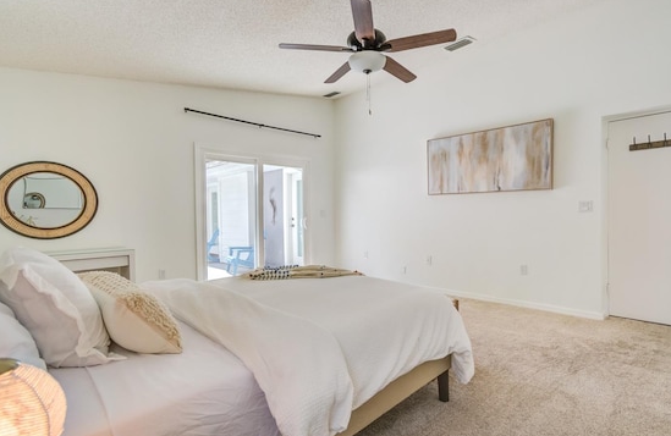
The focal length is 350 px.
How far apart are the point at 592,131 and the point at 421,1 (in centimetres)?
216

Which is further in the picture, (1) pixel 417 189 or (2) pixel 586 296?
(1) pixel 417 189

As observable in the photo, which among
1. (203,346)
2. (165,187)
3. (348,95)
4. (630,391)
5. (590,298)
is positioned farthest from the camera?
(348,95)

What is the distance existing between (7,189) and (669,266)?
6.34 m

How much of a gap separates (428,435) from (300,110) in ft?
16.3

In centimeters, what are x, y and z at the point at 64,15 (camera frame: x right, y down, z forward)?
(-207, -155, 277)

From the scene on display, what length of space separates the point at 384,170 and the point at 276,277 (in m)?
3.33

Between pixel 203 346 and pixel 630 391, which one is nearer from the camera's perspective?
pixel 203 346

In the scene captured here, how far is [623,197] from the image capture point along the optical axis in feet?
11.0

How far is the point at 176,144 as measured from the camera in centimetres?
453

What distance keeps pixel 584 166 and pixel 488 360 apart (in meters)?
2.35

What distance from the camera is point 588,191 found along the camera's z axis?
3461 mm

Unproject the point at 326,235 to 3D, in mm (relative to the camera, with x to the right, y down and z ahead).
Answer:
(-134, 299, 6062)

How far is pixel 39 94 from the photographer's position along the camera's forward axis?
3.69 m

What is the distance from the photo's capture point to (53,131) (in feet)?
12.4

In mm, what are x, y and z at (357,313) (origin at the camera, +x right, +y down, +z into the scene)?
(109, 458, 1666)

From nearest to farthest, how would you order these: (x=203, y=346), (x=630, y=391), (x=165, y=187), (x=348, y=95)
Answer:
(x=203, y=346), (x=630, y=391), (x=165, y=187), (x=348, y=95)

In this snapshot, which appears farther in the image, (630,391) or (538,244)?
(538,244)

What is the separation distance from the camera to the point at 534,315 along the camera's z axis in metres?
3.56

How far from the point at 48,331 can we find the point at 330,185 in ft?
16.6

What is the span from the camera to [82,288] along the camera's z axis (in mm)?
1384

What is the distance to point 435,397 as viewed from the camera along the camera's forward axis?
2.07 meters

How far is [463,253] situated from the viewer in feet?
14.6
